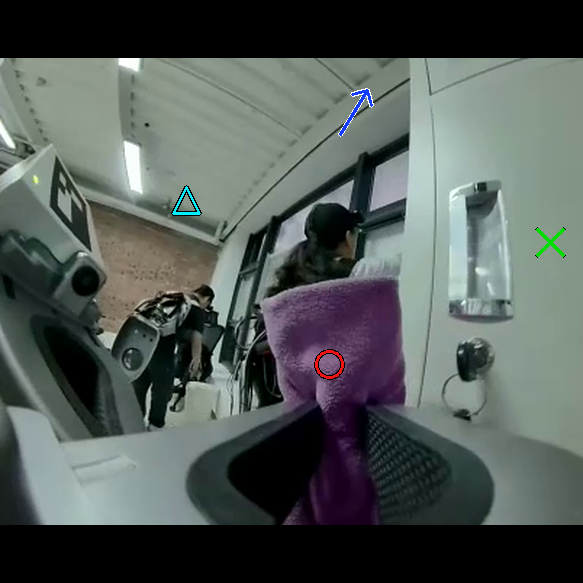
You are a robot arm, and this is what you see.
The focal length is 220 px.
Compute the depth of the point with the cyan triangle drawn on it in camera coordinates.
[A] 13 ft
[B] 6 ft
A
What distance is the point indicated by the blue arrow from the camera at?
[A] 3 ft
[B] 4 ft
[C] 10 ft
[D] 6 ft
B
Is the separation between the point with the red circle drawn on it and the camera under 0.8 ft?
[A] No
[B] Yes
B
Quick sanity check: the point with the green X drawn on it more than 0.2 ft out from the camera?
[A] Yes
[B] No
A
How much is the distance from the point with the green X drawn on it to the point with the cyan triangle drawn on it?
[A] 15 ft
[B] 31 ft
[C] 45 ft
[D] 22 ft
A
